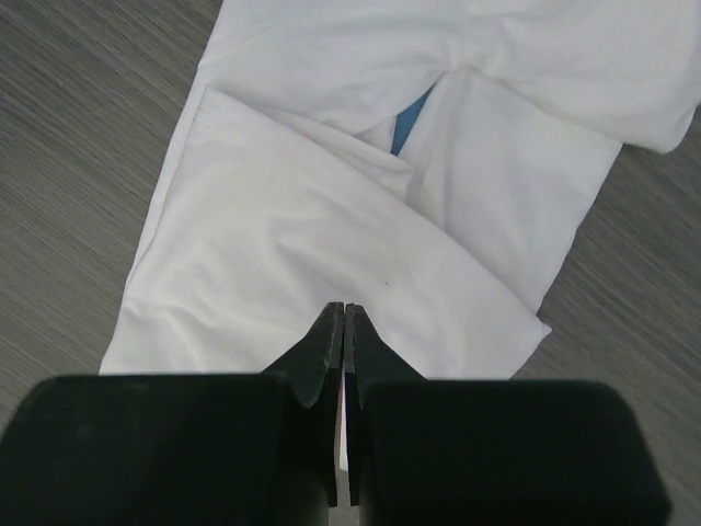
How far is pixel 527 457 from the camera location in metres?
0.031

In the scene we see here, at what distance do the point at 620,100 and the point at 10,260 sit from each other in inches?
13.32

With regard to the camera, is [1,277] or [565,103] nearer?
[565,103]

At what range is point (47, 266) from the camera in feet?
0.784

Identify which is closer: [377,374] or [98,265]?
[377,374]

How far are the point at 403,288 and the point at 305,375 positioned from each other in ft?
0.449

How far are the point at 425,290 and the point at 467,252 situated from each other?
0.094 feet

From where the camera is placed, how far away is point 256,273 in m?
0.231

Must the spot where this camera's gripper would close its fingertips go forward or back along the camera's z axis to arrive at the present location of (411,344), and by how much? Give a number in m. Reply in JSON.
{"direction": "forward", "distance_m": 0.077}

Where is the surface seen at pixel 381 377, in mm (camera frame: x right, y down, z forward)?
(6, 22, 84)

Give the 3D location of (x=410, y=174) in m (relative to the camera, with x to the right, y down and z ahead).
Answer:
(0.028, -0.043, 0.211)

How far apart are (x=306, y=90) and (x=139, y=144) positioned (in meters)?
0.096

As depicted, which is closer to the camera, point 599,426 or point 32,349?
point 599,426

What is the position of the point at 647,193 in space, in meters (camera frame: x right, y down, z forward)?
(0.164, -0.038, 0.236)

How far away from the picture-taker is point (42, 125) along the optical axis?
229mm

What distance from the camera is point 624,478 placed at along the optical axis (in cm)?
3.0

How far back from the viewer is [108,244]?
0.779 feet

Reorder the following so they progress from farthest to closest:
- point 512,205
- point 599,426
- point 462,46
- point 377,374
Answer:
point 512,205
point 462,46
point 377,374
point 599,426

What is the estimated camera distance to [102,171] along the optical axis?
23.2cm

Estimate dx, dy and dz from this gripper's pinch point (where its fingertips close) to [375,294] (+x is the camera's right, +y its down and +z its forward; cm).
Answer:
(1.4, -0.2, 7.0)

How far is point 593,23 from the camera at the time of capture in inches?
8.19

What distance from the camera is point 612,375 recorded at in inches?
9.81

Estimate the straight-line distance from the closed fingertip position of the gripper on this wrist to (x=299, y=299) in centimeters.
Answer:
8.5

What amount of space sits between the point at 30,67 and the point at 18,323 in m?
0.141

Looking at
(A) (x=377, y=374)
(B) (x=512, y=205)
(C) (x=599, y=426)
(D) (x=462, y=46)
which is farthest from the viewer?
(B) (x=512, y=205)

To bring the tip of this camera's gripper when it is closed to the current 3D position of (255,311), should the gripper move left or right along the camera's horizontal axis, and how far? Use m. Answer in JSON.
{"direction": "left", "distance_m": 0.050}

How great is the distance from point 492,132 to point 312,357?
0.173 m
